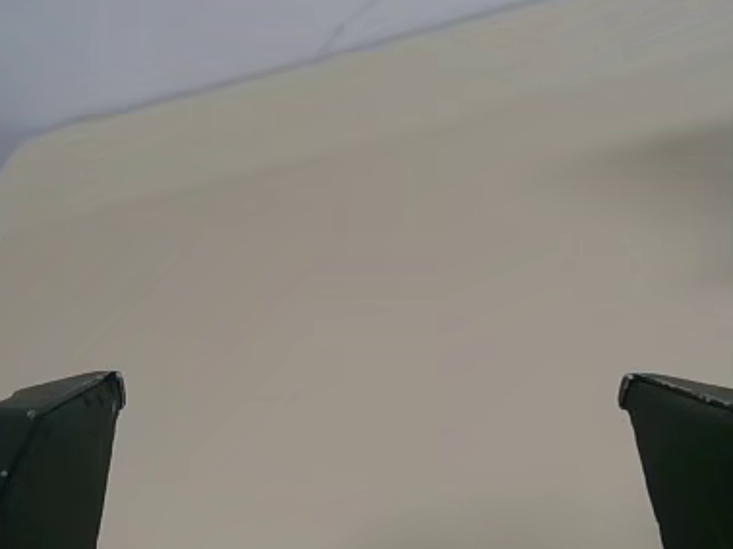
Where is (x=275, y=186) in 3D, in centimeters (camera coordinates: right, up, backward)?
(-5.1, 4.8, -43.2)

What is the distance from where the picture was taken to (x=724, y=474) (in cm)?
8.1

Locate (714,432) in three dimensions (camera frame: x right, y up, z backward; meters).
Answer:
(0.037, -0.017, -0.084)

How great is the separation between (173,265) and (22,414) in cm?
31.0

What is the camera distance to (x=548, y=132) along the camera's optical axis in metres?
0.408

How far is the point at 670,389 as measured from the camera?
9.4 cm

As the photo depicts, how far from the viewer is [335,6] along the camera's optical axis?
613 mm

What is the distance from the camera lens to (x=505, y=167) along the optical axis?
1.260ft

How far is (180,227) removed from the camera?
1.365 feet

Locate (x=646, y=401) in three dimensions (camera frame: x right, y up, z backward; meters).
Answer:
(0.036, -0.016, -0.100)

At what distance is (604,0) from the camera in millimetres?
581

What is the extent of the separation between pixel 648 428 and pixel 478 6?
570 millimetres

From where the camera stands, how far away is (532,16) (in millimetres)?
595

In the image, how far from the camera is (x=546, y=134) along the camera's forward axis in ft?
1.333
